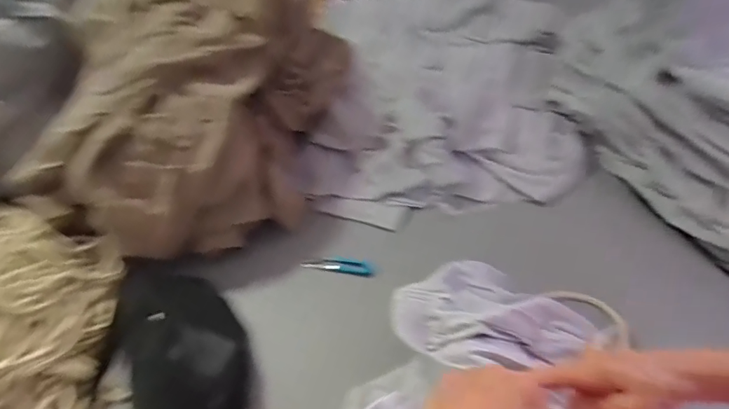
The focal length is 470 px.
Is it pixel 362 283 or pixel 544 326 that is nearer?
pixel 544 326

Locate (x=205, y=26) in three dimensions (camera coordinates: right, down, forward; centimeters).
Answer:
(-21.4, -24.0, 63.0)

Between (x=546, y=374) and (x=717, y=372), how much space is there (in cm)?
12.8

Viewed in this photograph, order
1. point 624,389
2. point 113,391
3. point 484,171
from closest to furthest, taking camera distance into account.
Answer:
point 624,389
point 113,391
point 484,171

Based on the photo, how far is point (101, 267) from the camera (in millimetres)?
656

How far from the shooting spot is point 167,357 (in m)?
0.53

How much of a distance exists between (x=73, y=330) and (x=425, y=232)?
0.49 meters

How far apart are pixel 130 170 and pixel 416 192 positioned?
403mm

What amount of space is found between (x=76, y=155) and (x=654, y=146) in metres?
0.77

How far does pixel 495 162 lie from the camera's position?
740mm

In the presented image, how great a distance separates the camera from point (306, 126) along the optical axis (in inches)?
30.40

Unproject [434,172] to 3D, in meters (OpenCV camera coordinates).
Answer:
(0.106, -0.048, 0.710)

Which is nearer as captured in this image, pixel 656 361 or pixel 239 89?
pixel 656 361

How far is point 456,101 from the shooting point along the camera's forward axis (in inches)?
30.78

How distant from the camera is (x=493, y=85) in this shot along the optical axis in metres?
0.80

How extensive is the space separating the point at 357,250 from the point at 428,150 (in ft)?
0.63

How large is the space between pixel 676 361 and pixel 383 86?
554mm

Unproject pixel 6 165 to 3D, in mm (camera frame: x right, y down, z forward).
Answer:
(-578, -63, 757)

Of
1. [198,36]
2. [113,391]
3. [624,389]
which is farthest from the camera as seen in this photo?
[198,36]

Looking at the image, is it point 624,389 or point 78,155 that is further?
point 78,155

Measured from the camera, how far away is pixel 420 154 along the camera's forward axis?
71.8 centimetres

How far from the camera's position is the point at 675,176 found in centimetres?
63.1

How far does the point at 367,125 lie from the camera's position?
77.0 centimetres
